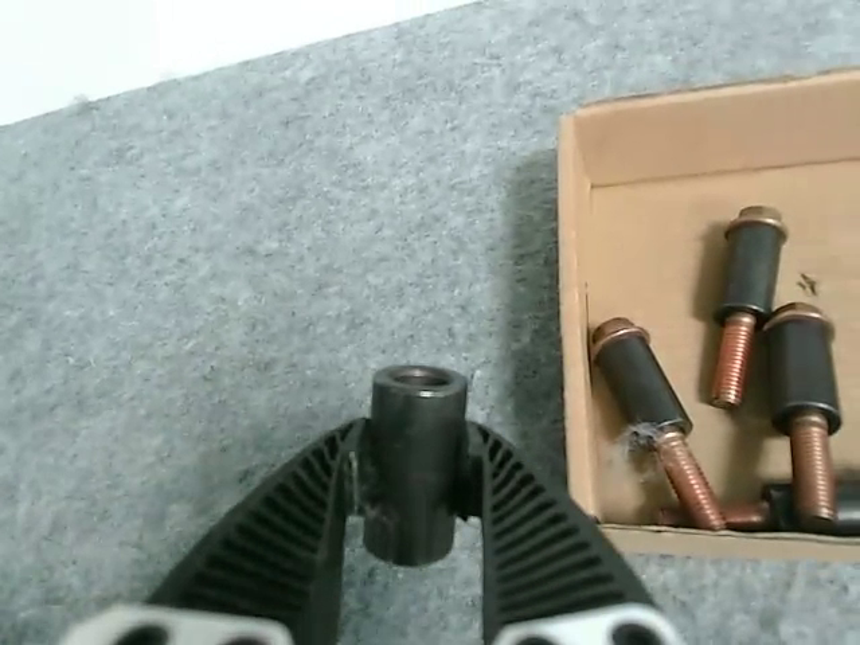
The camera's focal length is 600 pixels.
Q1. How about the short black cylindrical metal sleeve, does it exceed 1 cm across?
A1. yes

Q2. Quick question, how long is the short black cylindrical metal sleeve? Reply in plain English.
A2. Estimated 4.1 cm.

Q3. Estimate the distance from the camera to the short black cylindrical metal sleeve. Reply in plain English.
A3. The depth is 11.8 cm.

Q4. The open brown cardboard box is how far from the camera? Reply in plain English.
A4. Looks like 18.3 cm.

